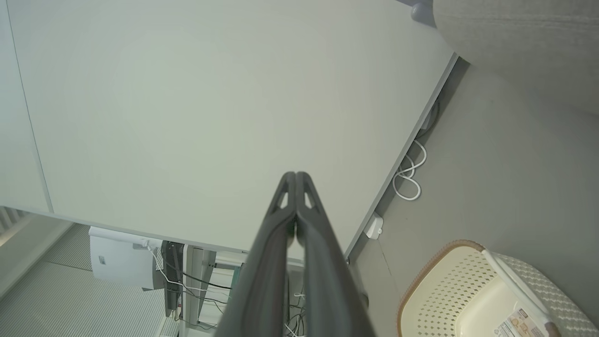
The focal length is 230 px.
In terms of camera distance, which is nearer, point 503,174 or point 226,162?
point 503,174

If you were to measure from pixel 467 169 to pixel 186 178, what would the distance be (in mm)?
828

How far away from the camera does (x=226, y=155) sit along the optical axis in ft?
2.38

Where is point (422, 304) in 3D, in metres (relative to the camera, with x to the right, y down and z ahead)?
(0.272, 0.302, 0.486)

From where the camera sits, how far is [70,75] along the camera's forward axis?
0.58 meters

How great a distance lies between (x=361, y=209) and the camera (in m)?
0.86

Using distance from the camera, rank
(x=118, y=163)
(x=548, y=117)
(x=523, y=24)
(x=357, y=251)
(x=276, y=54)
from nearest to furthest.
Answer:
(x=523, y=24) → (x=548, y=117) → (x=276, y=54) → (x=118, y=163) → (x=357, y=251)

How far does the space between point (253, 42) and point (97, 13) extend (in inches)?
14.84

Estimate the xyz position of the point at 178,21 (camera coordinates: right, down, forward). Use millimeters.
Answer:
(-288, -352, 541)

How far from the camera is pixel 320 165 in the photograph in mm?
757

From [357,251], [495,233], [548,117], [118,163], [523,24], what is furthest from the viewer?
[357,251]

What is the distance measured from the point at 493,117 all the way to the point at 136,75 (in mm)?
913

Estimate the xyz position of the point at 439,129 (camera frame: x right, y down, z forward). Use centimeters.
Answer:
(44.3, -11.7, 70.5)

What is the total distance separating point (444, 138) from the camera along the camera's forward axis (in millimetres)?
676

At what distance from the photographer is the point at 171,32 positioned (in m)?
0.55

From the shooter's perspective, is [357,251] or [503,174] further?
[357,251]

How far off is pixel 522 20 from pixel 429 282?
46.6 centimetres

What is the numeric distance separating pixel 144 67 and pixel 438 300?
2.952 feet

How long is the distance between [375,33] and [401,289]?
0.75 meters

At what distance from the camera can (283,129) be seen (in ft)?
2.27

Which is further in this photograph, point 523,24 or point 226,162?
point 226,162

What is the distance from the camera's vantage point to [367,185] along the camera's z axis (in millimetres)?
806

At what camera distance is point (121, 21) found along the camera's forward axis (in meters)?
0.53
